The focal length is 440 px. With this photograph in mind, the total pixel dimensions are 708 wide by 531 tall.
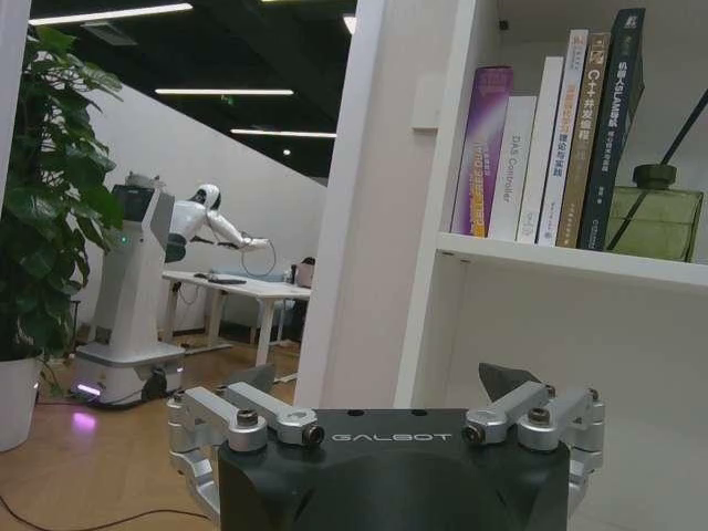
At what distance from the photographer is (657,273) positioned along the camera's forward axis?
38.4 centimetres

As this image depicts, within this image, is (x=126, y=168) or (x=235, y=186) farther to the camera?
(x=235, y=186)

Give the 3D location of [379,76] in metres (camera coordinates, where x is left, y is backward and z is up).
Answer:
(-0.046, -0.749, 0.333)

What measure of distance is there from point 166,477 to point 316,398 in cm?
145.2

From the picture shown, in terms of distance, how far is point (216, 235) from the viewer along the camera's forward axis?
111.35 inches

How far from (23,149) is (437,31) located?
179.2cm

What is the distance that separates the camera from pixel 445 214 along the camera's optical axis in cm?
47.4

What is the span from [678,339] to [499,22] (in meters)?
0.497

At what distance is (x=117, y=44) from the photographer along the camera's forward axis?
5847 millimetres

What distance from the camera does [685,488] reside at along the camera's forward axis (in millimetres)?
565

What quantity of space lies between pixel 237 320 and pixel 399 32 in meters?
3.931

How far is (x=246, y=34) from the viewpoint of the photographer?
4.734 m

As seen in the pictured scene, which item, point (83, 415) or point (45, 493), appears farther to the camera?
point (83, 415)

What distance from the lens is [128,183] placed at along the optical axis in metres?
2.422

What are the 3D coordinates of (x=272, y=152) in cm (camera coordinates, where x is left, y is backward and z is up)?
(120.0, -650.0, 176.3)

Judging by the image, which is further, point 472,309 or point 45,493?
point 45,493

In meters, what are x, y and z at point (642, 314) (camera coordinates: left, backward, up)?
(-0.393, -0.588, -0.060)

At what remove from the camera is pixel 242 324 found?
14.427 ft

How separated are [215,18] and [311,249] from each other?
9.710 feet

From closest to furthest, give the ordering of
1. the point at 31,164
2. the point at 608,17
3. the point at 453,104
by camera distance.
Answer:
the point at 453,104, the point at 608,17, the point at 31,164

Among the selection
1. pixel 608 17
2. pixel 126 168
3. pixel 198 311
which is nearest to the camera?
pixel 608 17

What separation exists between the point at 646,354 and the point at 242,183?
4377 mm

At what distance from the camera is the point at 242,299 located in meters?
4.343
